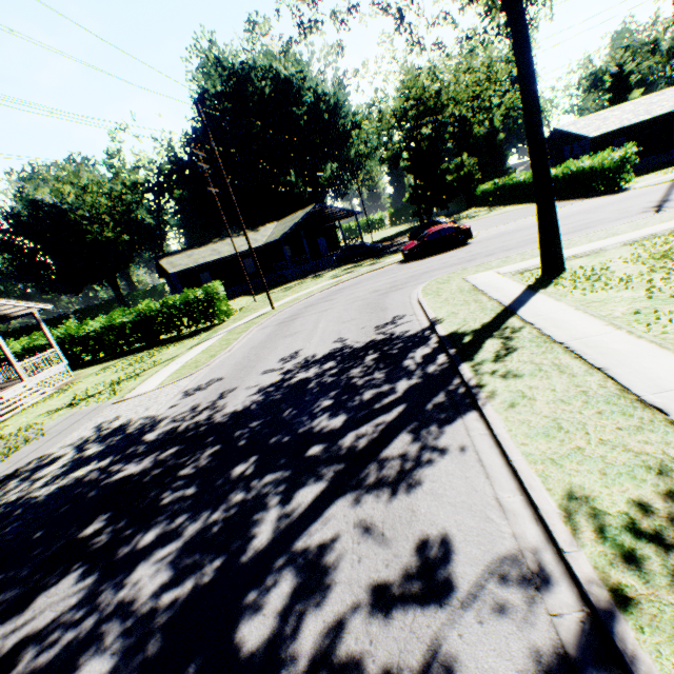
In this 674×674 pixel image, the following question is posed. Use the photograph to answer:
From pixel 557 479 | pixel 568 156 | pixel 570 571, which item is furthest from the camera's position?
pixel 568 156

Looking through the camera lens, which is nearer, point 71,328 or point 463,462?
point 463,462

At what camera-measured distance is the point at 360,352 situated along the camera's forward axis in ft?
34.1

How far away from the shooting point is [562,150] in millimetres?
37125

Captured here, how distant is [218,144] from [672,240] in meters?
47.8

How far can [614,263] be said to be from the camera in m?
10.9

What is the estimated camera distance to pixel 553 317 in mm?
8367

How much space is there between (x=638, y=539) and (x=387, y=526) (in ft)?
8.43

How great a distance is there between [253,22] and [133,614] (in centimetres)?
6136

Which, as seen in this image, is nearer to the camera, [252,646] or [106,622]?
[252,646]

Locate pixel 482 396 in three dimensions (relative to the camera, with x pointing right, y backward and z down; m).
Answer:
(2.67, -6.18, 1.09)

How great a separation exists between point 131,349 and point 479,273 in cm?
2418

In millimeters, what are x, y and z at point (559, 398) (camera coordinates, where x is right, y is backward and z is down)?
(3627, -5488, 1003)

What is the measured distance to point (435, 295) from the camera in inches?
529

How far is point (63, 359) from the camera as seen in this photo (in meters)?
20.8

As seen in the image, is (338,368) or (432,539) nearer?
(432,539)

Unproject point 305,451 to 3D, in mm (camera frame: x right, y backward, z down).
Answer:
(-591, -6414, 2175)

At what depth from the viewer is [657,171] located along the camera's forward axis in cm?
2944

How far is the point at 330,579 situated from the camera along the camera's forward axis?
3.92 metres

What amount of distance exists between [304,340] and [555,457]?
9933mm

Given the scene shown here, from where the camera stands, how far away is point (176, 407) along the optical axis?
35.0 ft

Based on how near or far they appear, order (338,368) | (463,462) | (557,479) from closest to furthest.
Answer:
(557,479) → (463,462) → (338,368)

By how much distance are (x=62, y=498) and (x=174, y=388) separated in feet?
17.7
